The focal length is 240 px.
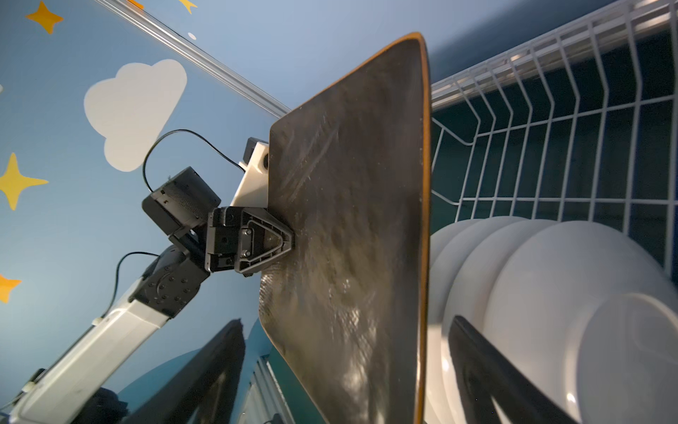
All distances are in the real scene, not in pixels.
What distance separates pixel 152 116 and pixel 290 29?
44.3 centimetres

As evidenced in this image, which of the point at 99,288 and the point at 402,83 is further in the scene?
the point at 99,288

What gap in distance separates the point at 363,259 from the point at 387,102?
3.54 inches

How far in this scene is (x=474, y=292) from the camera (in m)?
0.174

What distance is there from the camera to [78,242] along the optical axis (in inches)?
22.14

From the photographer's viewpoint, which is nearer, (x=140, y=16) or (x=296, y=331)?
(x=296, y=331)

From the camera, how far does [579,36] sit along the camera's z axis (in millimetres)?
268

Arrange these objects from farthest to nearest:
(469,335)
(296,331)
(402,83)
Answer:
(296,331), (402,83), (469,335)

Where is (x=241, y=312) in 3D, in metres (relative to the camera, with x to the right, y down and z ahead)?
(-0.319, 0.346, 0.768)

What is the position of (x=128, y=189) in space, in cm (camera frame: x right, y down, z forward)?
(-54.6, -1.9, 61.0)

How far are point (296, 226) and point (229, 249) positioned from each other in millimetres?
92

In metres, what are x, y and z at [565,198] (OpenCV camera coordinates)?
(0.275, 0.001, 0.289)

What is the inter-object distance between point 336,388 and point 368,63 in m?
0.199

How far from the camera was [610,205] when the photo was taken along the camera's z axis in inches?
10.19

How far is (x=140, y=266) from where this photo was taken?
2.049ft

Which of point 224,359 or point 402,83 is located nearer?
point 224,359

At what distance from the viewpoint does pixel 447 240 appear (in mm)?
214

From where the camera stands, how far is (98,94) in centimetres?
57.7

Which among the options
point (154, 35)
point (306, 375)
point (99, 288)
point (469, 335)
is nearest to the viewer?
point (469, 335)

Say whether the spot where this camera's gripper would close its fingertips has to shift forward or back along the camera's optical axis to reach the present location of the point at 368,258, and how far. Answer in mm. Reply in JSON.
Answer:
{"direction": "forward", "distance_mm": 53}

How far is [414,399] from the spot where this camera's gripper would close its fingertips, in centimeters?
5.5

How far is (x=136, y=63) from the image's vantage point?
61.4cm

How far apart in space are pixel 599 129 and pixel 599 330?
25.3 centimetres

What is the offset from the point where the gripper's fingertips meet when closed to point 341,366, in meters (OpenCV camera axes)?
(0.001, 0.054, 0.062)

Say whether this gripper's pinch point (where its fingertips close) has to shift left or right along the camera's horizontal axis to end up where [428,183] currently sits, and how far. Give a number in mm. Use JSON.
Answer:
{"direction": "right", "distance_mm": 43}

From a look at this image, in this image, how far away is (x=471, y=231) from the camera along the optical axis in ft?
0.682

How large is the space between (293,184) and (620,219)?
34.3cm
